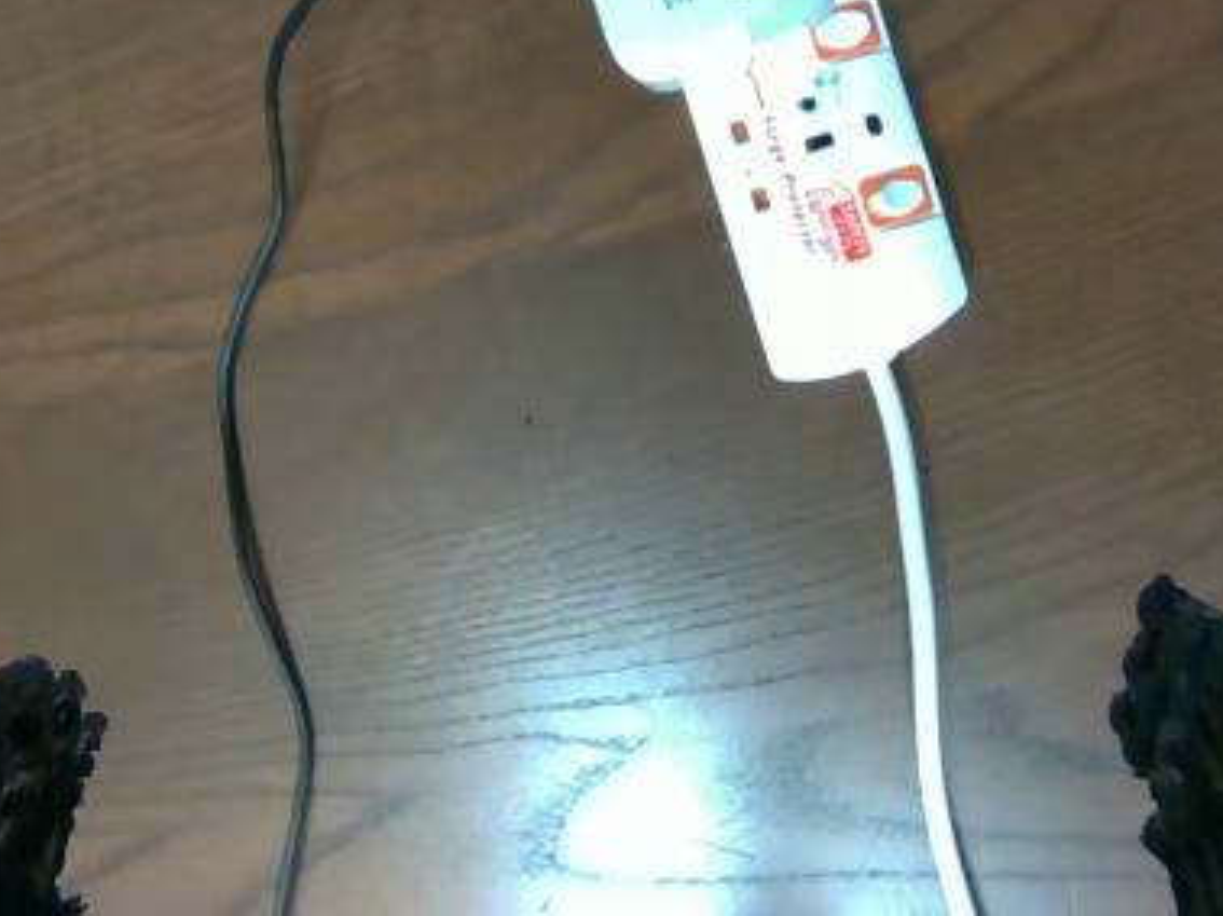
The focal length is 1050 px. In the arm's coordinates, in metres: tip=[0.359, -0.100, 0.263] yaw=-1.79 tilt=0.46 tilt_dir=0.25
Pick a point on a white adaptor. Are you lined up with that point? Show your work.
White adaptor: at (745, 21)
Going straight down, the gripper lands at: (737, 419)
Error right in the image ~ 0.005 m
Error up in the image ~ 0.119 m
Image right, in the arm's axes = (cos(yaw), sin(yaw)) = (cos(-1.79), sin(-1.79)) = (-0.217, -0.976)
Image up, in the arm's axes = (-sin(yaw), cos(yaw)) = (0.976, -0.217)
Move = error right * image right + error up * image up = 0.005 * (-0.217, -0.976) + 0.119 * (0.976, -0.217) = (0.115, -0.031) m
Goal = tip + move = (0.359, -0.100) + (0.115, -0.031) = (0.474, -0.131) m
Distance to move = sqrt(0.115**2 + (-0.031)**2) = 0.119 m
Lined up (within 0.02 m)? 0.119 >= 0.02, so no
